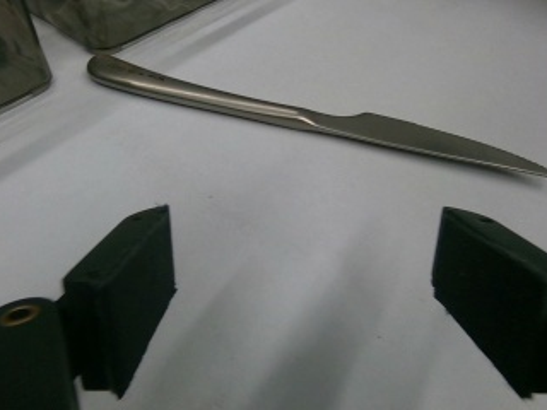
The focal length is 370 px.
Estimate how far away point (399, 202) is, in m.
0.163
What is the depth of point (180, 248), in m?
0.135
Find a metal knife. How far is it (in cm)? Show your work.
Location: (371, 128)
Opposite edges: (87, 67), (546, 168)
Apparent size = √((546 − 87)² + (168 − 67)²) = 470 px
True size ≈ 22.6 cm
Distance = focal length × true size / apparent size = 370 × 22.6 / 470 = 17.8 cm
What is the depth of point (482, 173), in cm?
18.1
